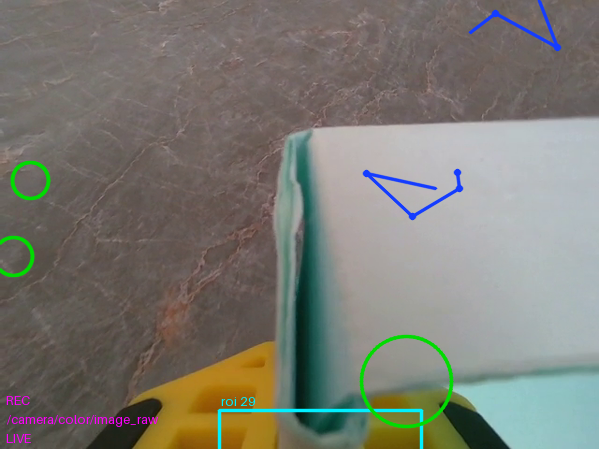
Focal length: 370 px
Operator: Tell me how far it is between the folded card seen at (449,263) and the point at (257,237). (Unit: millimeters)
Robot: 119 millimetres.
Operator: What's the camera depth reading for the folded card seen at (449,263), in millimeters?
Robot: 44 millimetres.
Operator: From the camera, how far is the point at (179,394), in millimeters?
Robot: 66 millimetres.
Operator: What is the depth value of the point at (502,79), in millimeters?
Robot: 261 millimetres.
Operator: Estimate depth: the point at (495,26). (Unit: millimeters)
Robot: 305 millimetres.
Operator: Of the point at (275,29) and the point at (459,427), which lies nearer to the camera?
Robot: The point at (459,427).
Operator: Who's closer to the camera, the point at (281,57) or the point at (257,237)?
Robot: The point at (257,237).
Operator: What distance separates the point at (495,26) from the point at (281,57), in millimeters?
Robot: 201 millimetres.
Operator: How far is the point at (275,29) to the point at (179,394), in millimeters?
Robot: 241 millimetres.
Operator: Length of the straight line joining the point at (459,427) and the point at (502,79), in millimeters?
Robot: 275 millimetres.
